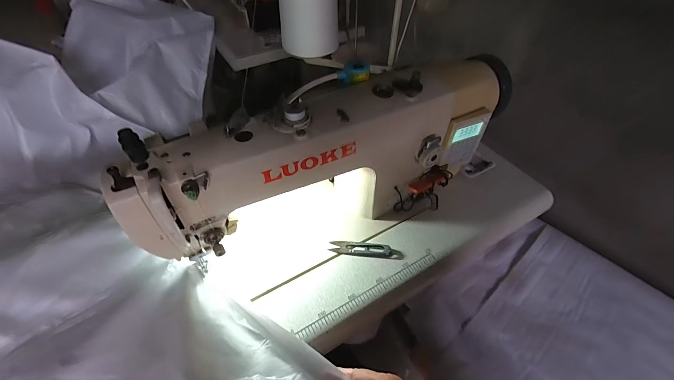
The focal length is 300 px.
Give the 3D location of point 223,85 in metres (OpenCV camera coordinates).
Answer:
(-0.572, -0.525, 1.498)

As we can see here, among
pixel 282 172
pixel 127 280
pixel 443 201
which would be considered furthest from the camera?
pixel 443 201

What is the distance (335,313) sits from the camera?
0.431 meters

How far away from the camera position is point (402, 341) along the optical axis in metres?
1.082

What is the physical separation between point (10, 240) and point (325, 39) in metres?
0.706

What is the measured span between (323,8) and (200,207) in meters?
0.591

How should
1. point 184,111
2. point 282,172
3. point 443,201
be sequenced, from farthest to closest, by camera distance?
point 184,111 > point 443,201 > point 282,172

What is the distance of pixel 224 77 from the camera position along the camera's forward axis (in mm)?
1492

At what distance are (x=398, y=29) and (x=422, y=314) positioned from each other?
26.94 inches

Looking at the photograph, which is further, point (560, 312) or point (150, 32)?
point (150, 32)

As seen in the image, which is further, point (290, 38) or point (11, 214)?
point (290, 38)

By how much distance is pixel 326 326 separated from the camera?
420mm

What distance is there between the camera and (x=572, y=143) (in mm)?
692

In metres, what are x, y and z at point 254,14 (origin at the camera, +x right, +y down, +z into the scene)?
(-0.309, -0.651, 1.110)

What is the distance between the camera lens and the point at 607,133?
1.796 feet

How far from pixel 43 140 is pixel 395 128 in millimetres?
914

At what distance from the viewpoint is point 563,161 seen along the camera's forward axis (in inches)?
30.07

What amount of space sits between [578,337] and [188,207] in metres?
0.771

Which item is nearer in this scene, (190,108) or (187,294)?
(187,294)

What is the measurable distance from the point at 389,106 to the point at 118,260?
470mm

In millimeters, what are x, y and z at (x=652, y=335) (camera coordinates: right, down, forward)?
(640, 295, 608)

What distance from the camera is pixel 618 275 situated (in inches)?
27.21

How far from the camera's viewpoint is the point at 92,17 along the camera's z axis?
3.108ft
